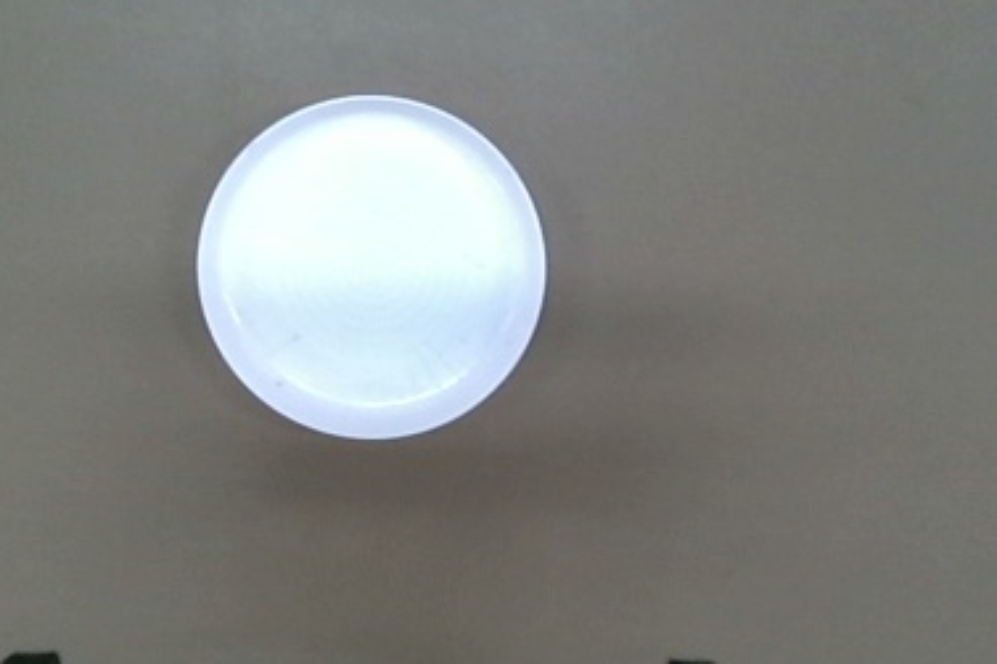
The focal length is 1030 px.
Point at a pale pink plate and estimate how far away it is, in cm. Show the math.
Pixel: (374, 268)
Opposite edges: (197, 268), (546, 268)
Size in the image = 546 − 197 = 349 px
True size ≈ 18.7 cm
Depth = focal length × true size / size in the image = 1030 × 18.7 / 349 = 55.2 cm
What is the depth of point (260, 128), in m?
0.548
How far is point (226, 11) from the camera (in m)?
0.536
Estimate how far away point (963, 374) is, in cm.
58.8
